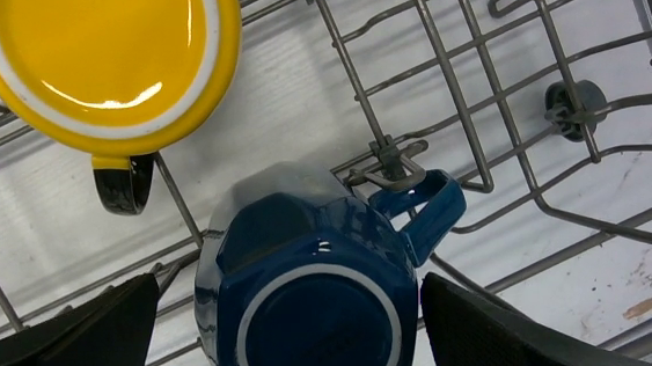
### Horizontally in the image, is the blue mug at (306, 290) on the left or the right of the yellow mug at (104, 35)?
Right.

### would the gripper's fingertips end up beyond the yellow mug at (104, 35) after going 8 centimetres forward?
Yes.

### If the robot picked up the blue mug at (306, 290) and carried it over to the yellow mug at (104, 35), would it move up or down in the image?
Up.

